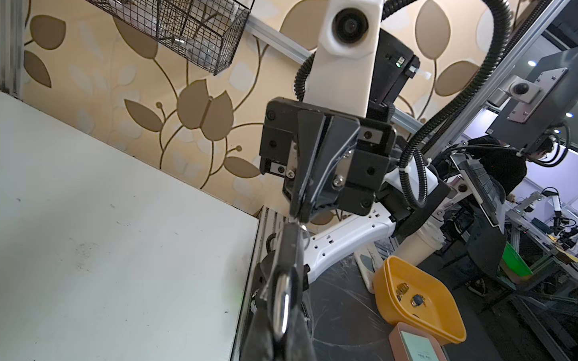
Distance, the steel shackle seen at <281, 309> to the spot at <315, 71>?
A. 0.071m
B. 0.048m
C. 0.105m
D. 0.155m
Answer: D
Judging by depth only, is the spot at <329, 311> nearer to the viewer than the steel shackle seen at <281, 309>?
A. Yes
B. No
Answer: B
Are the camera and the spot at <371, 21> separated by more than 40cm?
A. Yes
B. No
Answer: B
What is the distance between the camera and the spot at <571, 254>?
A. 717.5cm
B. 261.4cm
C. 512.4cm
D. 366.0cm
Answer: B
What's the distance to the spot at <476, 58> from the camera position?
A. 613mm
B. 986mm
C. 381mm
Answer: A
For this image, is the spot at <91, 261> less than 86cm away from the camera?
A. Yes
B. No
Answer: A
